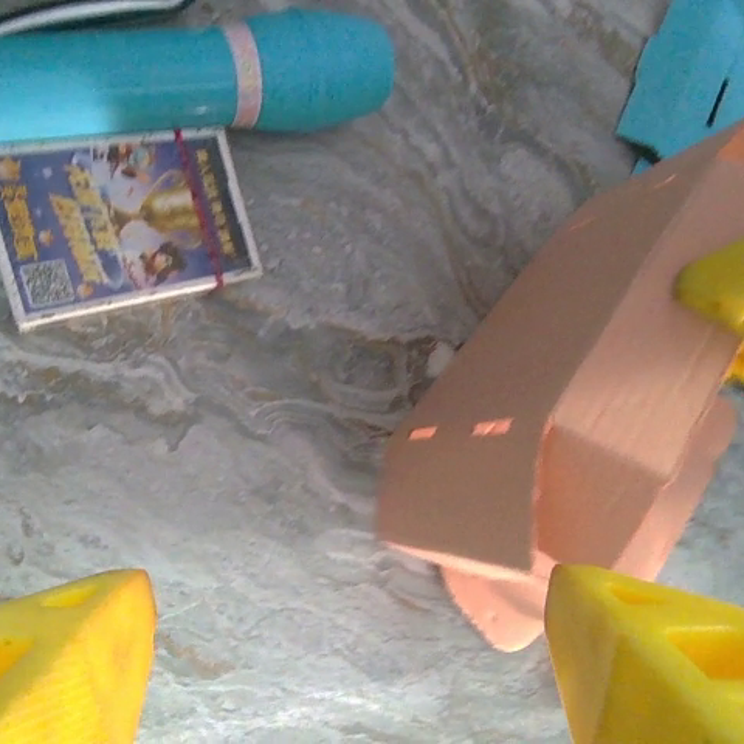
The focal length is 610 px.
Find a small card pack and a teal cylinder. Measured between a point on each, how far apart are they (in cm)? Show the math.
Small card pack: at (115, 202), depth ≈ 21.3 cm
Teal cylinder: at (115, 78), depth ≈ 20.0 cm
Difference across the image ≈ 3.8 cm
Depth difference = 21.3 - 20.0 = 1.3 cm
Total distance = √(difference across the image² + depth difference²) = √(3.8² + 1.3²) = 4.0 cm
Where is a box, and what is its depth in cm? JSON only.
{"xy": [595, 388], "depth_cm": 19.1}
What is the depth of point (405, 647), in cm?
27.3
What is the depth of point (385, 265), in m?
0.284
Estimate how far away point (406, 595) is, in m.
0.276
